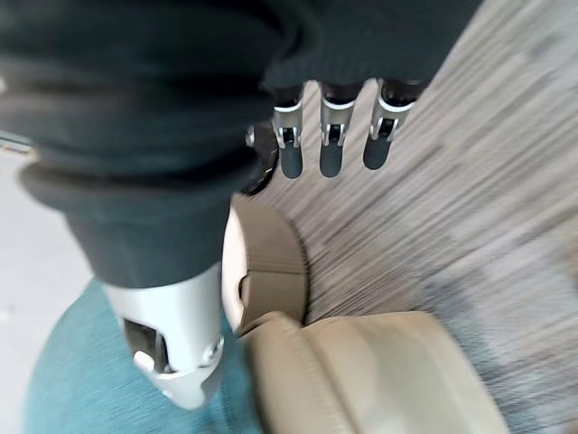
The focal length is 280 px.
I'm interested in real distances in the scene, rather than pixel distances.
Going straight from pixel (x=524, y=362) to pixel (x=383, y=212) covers 38 cm.
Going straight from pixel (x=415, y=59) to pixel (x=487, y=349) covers 63 cm.
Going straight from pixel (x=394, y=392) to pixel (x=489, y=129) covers 54 cm.
